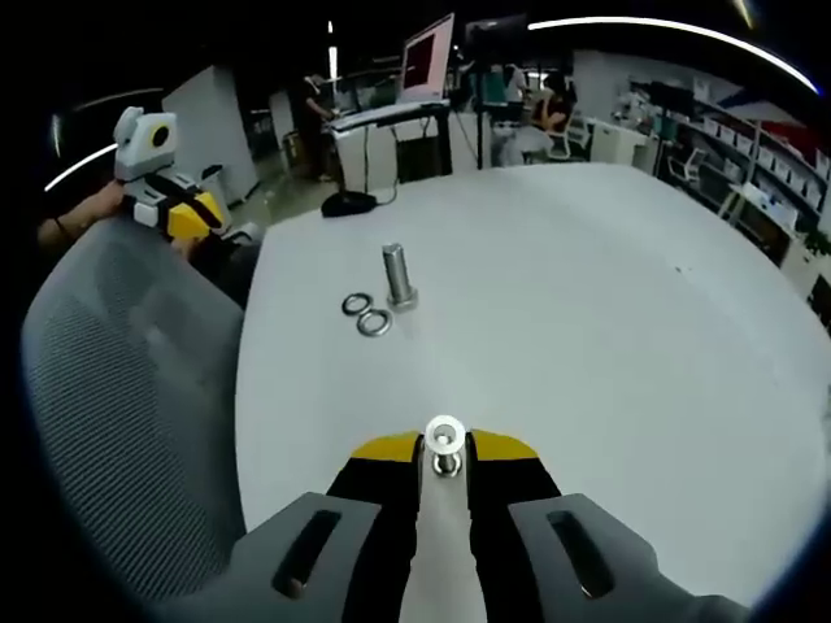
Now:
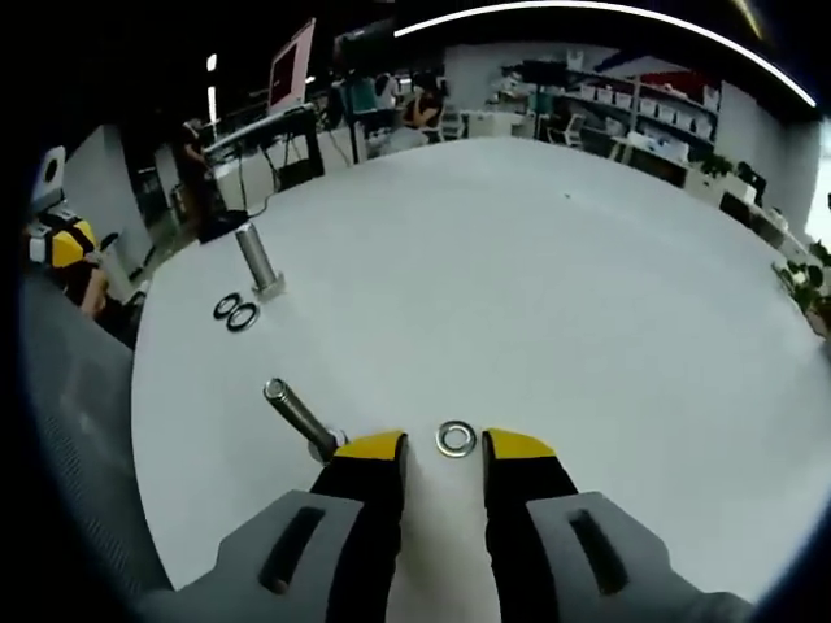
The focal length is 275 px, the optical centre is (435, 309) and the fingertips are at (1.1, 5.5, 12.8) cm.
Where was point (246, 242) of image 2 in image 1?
[391, 262]
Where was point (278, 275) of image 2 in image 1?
[413, 292]
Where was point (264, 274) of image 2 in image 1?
[401, 290]
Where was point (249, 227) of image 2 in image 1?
[398, 252]
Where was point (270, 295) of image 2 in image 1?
[404, 308]
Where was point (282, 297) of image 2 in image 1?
[415, 312]
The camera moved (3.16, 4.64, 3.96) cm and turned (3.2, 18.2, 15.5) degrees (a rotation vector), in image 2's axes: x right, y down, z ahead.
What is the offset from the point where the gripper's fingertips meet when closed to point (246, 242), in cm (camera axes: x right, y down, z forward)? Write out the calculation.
In image 1: (391, 262)
Lens distortion: too large to triangulate
Depth by eye ≈ 17.7 cm
Right of the camera ≈ -15.1 cm
Down from the camera ≈ -5.4 cm
From the fingertips = (right, down, depth) - fingertips = (-15.1, -5.4, 17.7) - (1.1, 5.5, 12.8) = (-16.2, -10.9, 4.9) cm
Between the fingers? no
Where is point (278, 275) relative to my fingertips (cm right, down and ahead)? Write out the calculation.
In image 1: (413, 292)
Lens distortion: too large to triangulate
Depth by eye ≈ 21.6 cm
Right of the camera ≈ -14.0 cm
Down from the camera ≈ -3.0 cm
From the fingertips = (right, down, depth) - fingertips = (-14.0, -3.0, 21.6) - (1.1, 5.5, 12.8) = (-15.1, -8.5, 8.8) cm
Between the fingers? no
